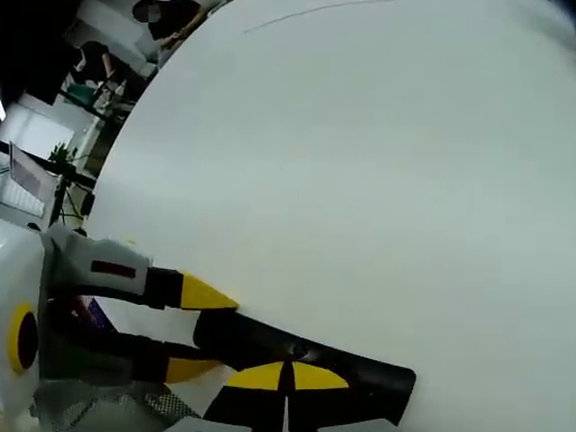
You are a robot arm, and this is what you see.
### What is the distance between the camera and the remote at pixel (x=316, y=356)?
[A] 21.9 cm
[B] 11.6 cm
[B]

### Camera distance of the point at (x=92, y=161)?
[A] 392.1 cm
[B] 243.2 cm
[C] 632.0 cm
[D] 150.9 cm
[D]

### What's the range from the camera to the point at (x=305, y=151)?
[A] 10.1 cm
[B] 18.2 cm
[B]

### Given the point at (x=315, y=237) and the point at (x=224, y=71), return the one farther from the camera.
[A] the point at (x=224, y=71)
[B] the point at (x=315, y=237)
[A]

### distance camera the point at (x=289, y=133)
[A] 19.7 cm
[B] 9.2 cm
[A]

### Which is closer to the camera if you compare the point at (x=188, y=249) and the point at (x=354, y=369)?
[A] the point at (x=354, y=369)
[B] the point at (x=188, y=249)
[A]

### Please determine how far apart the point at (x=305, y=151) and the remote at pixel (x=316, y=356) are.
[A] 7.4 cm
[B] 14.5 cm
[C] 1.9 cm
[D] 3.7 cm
[B]

